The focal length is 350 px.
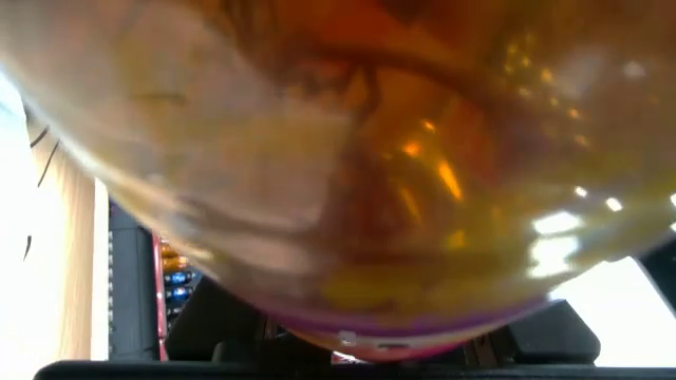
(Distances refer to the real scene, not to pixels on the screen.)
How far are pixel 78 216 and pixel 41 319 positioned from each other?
214mm

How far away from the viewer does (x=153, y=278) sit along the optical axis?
84.41 inches

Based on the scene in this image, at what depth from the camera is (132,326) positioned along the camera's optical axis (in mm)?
1976

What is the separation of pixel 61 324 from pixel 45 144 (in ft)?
1.366

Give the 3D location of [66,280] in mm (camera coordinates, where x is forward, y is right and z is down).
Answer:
(678, -541, 181)

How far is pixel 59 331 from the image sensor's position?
633 millimetres

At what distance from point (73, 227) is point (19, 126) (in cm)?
31.5

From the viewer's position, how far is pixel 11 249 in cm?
42.5

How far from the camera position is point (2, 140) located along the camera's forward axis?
490mm

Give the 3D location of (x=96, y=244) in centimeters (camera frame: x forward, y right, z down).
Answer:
(65.4, -46.3, 10.5)

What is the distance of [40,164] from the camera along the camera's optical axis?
0.767 metres

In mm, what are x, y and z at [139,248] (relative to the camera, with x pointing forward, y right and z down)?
(2197, -1271, 380)

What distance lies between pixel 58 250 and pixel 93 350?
10.30 inches

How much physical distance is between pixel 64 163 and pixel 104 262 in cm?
32.0

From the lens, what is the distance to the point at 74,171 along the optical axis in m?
0.790

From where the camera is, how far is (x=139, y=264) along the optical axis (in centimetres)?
214.6

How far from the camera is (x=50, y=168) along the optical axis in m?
0.778

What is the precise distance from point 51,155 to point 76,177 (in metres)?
0.080
